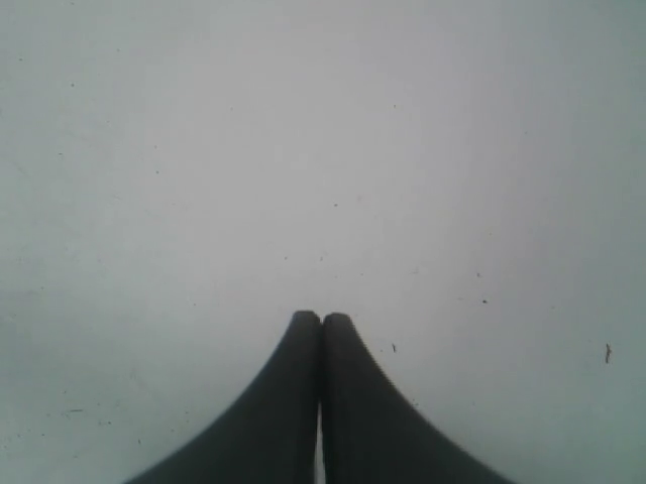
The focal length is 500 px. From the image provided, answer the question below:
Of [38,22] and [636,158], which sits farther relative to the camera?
[636,158]

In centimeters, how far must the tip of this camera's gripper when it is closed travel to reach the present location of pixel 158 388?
20.6

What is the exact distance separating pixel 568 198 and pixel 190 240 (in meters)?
0.293

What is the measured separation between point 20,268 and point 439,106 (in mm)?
307

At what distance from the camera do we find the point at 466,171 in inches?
14.99

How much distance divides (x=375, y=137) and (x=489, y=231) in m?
0.110

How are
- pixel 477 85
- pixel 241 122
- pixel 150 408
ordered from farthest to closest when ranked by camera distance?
pixel 477 85
pixel 241 122
pixel 150 408

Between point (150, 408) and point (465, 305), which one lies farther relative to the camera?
point (465, 305)

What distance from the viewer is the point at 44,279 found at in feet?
0.955

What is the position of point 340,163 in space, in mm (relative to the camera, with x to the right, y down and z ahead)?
(14, -41, 356)

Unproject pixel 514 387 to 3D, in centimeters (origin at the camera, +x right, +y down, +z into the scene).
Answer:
(13.3, 11.5, 34.6)

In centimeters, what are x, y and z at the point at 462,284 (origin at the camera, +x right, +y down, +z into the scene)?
(10.1, 4.5, 35.6)

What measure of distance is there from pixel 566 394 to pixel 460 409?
84mm

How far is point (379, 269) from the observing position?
1.126 feet

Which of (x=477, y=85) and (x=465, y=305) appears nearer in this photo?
(x=465, y=305)

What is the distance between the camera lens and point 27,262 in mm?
291

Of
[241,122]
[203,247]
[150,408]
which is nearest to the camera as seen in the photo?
[150,408]

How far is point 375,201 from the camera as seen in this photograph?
1.167 ft

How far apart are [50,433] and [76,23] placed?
10.03 inches

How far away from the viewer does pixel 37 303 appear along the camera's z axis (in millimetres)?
287

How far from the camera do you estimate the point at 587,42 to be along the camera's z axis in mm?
446

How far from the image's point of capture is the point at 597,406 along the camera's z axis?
1.177ft

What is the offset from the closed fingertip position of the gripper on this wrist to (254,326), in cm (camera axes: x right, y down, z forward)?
(-4.2, 3.4, 19.3)

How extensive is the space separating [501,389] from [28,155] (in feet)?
1.118

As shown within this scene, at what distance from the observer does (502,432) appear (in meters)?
0.336

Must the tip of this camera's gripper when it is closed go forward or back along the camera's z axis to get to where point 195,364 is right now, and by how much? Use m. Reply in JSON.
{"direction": "forward", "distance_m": 0.179}

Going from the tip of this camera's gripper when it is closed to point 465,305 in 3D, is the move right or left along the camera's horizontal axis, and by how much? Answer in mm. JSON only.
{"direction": "right", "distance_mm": 102}
